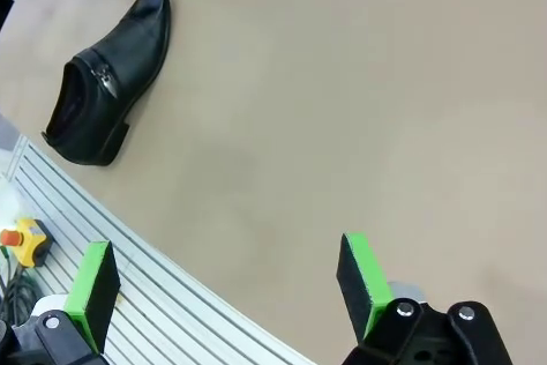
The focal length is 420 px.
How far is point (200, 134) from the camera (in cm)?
50.4
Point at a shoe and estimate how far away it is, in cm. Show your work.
Position in the image: (109, 76)
Opposite edges: (77, 54), (146, 90)
Size in the image = √((146 - 77)² + (90 - 54)²) = 78 px
Real size ≈ 10.5 cm
Distance = focal length · real size / size in the image = 420 · 10.5 / 78 = 56.5 cm
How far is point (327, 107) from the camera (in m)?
0.42
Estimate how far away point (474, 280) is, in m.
0.30
